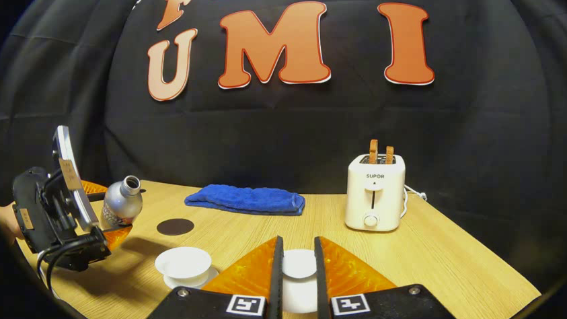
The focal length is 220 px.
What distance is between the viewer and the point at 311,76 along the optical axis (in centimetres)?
55.4

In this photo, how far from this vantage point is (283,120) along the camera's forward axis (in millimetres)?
622

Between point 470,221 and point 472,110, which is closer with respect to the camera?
point 472,110

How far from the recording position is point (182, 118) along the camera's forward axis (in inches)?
28.85

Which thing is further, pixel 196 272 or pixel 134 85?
pixel 134 85

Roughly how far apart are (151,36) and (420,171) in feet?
4.21

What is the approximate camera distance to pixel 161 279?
26.1 centimetres

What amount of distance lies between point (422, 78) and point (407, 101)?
3.35 inches

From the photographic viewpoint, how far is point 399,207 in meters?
0.37

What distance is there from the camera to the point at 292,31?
0.53 meters

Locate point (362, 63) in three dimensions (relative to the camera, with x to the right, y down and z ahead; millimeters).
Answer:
(208, -288, 491)

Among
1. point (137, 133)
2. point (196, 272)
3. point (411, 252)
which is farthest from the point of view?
point (137, 133)

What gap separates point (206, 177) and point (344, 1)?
819mm

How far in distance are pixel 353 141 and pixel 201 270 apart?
50.9cm

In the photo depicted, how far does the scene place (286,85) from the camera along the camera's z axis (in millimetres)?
589

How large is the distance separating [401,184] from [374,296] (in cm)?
34.1

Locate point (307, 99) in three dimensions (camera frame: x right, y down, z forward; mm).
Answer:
(67, -190, 580)

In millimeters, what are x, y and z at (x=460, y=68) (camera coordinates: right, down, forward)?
(471, -267, 375)

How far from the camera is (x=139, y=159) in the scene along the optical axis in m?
0.85

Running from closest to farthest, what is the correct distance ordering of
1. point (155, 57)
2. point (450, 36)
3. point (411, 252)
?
point (411, 252)
point (450, 36)
point (155, 57)

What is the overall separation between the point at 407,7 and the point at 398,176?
535 mm

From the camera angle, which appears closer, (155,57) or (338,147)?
(338,147)

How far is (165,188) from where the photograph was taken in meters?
0.77
